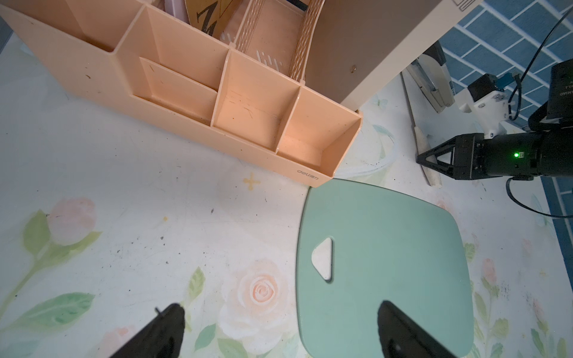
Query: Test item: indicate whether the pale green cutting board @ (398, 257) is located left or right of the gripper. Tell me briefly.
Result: Right, that's it.
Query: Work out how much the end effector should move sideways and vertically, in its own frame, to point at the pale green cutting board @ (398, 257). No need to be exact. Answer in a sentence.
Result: Go 195 mm to the right and 162 mm down.
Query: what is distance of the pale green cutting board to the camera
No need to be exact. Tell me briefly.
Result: Roughly 334 mm.
